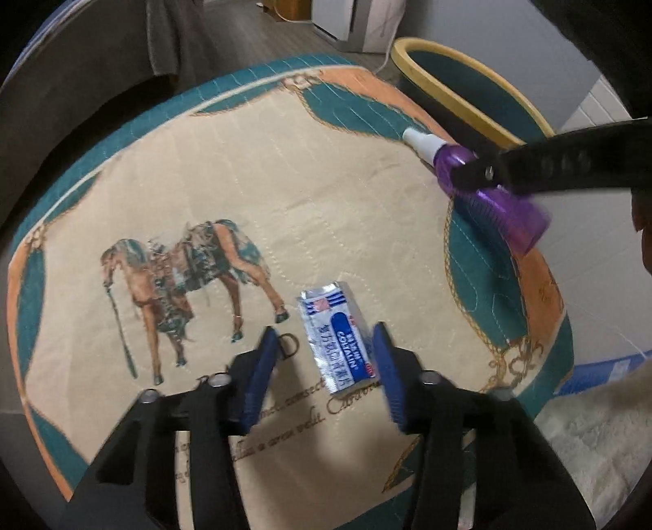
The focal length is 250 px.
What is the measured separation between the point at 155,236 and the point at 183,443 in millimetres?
134

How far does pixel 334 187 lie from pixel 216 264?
0.293 feet

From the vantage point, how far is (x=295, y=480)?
0.324 feet

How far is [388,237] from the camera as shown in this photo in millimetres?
148

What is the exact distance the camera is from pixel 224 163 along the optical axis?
0.535ft

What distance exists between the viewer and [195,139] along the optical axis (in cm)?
16.8

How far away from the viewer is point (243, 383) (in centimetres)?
7.7

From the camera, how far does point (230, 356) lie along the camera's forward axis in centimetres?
12.3

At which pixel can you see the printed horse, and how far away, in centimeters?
[183,281], 13.4 centimeters

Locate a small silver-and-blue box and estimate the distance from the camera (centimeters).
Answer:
[338,339], 11.9 centimeters

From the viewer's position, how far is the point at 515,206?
11.6 centimetres

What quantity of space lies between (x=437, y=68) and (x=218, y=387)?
448mm

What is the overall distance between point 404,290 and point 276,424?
0.334 ft

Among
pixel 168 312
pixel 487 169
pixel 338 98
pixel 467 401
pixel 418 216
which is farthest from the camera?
pixel 338 98

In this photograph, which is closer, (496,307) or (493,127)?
(496,307)

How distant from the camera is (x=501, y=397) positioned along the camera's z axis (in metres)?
0.062

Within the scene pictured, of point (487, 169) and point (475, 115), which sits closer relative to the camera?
point (487, 169)

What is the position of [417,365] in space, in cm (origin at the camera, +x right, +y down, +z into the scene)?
(3.4, 3.6, 8.4)

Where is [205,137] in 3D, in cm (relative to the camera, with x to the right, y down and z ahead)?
(-10.0, -10.9, 16.9)
